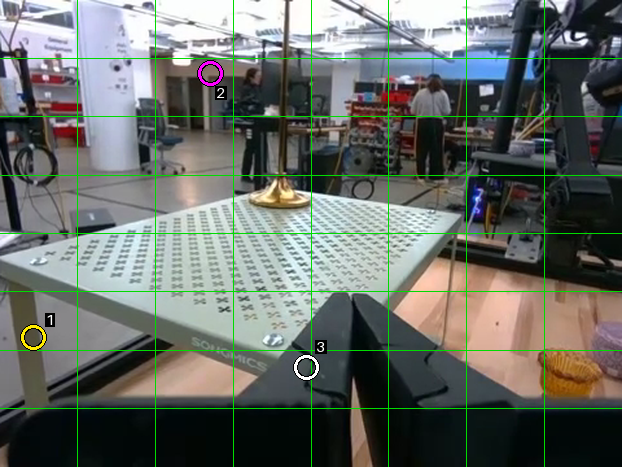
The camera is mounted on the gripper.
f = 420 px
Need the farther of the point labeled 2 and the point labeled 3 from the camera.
point labeled 2
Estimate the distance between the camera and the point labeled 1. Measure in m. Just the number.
0.33
